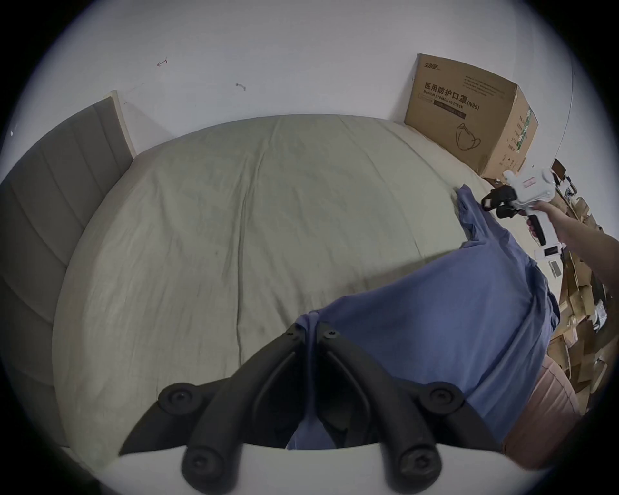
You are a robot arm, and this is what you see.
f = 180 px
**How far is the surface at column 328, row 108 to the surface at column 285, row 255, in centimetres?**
About 87.0 centimetres

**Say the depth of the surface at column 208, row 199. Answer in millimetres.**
About 299 millimetres

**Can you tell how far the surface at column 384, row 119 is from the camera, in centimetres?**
About 83.8 centimetres

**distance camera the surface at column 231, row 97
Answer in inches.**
About 22.4 inches

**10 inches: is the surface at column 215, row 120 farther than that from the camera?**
Yep

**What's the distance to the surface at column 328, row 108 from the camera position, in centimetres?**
About 73.2 centimetres

